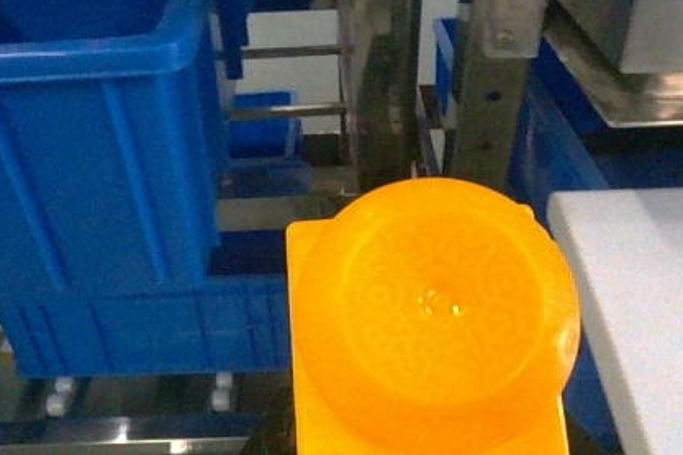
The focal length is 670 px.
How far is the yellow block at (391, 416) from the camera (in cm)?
7.1
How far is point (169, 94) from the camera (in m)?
0.36
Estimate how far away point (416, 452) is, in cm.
6.8
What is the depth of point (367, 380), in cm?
6.5
